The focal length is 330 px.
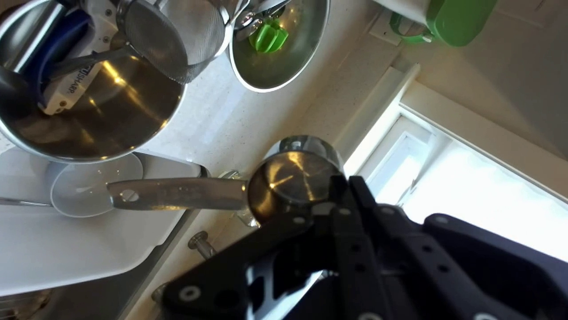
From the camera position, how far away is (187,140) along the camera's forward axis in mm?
571

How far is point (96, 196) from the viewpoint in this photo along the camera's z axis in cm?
68.1

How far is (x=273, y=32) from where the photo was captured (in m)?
0.498

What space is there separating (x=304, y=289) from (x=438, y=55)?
742mm

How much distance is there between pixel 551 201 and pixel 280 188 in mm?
702

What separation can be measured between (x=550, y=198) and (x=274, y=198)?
27.52 inches

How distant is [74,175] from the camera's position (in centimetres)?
64.5

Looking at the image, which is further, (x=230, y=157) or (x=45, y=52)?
(x=230, y=157)

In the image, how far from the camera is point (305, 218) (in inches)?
4.77

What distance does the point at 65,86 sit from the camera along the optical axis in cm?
35.7

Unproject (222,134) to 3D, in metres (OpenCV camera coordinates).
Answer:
(-0.123, -0.053, 0.628)

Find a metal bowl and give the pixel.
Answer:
[284,66]

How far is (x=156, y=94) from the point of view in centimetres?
38.6

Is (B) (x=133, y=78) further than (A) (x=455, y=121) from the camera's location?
No

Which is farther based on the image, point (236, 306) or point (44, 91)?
point (44, 91)

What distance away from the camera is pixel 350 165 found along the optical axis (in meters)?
0.767

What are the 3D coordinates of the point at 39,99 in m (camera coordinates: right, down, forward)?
(-0.263, -0.066, 0.348)

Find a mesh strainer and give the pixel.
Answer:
[155, 44]

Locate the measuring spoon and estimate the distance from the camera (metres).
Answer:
(226, 194), 0.183 metres

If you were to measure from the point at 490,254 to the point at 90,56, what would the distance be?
374mm
